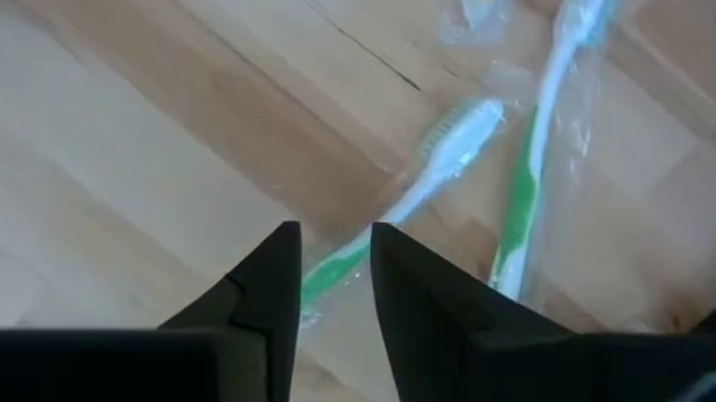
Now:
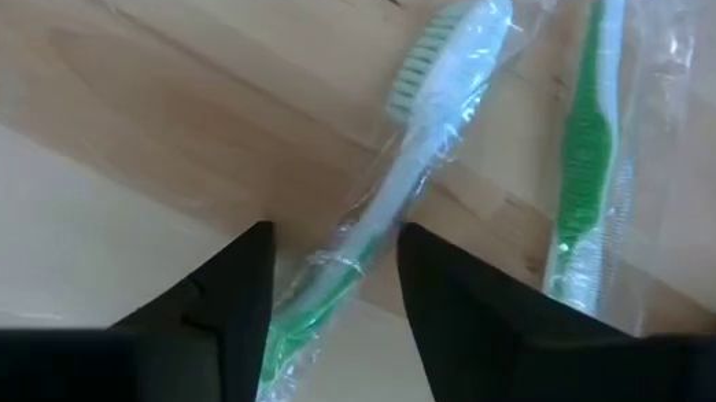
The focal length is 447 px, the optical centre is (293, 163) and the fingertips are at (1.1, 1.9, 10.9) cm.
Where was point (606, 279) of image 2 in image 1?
[528, 283]
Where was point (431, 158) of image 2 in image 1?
[431, 190]
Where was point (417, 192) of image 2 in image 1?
[418, 209]
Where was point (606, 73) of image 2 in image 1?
[536, 150]
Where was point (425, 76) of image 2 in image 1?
[440, 140]
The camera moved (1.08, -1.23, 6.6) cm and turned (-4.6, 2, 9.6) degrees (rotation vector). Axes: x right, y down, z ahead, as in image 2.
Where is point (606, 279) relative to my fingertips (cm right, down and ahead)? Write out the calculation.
In image 1: (528, 283)
Lens distortion: small
Corrected for the turn = (528, 283) rotated by (4.6, -2, -9.6) degrees = (518, 206)
Parallax in x = 518 - 606 = -88 px
Pixels from centre = 518 - 293 = 225 px
Depth = (focal length * move right - pixels from centre * move ahead) / parallax = (447 * 1.08 - 225 * 6.6) / (-88) = (482.76 - 1485) / (-88) = -1002.24 / (-88) = 11.4 cm
Right of the camera = (x - centre x) * depth / focal length = (606 - 293) * 11.4 / 447 = 8.0 cm
Down from the camera = (y - centre y) * depth / focal length = (279 - 163) * 11.4 / 447 = 3.0 cm
Offset = (right, down, depth) - fingertips = (8.0, 3.0, 11.4) - (1.1, 1.9, 10.9) = (6.9, 1.1, 0.5) cm
Between the fingers? no
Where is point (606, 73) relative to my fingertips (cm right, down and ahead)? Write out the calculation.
In image 1: (536, 150)
Lens distortion: small
Corrected for the turn = (536, 150) rotated by (4.6, -2, -9.6) degrees = (510, 76)
Parallax in x = 510 - 606 = -96 px
Pixels from centre = 510 - 293 = 217 px
Depth = (focal length * move right - pixels from centre * move ahead) / parallax = (447 * 1.08 - 217 * 6.6) / (-96) = (482.76 - 1432.2) / (-96) = -949.44 / (-96) = 9.9 cm
Right of the camera = (x - centre x) * depth / focal length = (606 - 293) * 9.9 / 447 = 6.9 cm
Down from the camera = (y - centre y) * depth / focal length = (73 - 163) * 9.9 / 447 = -2.0 cm
Offset = (right, down, depth) - fingertips = (6.9, -2.0, 9.9) - (1.1, 1.9, 10.9) = (5.8, -3.9, -1.0) cm
Between the fingers? no
